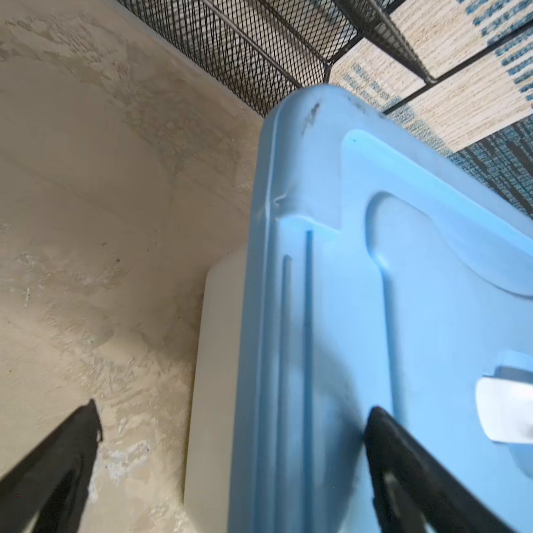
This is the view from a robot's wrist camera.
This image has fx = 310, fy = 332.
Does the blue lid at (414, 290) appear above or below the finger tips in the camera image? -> Above
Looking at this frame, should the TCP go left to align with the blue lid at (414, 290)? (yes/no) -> No
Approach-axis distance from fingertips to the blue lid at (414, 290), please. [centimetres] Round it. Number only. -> 4
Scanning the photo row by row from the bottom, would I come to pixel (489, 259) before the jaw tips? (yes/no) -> No
